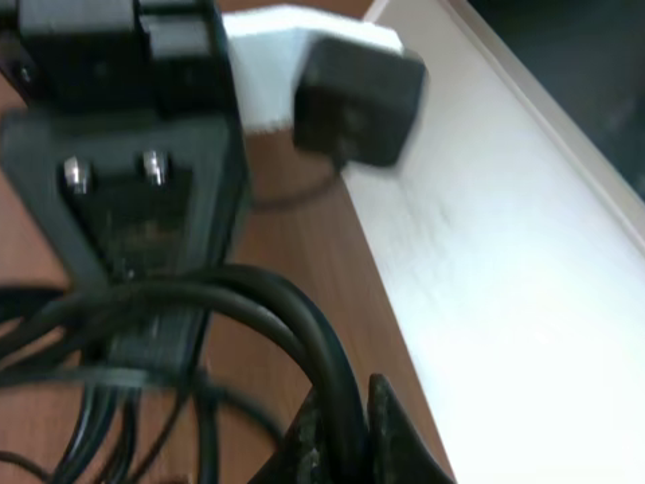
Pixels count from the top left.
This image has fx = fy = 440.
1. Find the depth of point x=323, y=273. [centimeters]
Estimated at 70.1 centimeters.
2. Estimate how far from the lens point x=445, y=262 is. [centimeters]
It's roughly 66.3 centimeters from the lens.
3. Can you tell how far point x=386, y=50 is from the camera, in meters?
It's 0.154 meters away.
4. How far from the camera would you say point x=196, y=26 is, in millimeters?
It's 120 millimeters away.
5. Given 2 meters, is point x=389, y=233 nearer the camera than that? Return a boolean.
true
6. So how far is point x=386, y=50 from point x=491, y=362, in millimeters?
519 millimeters or so.
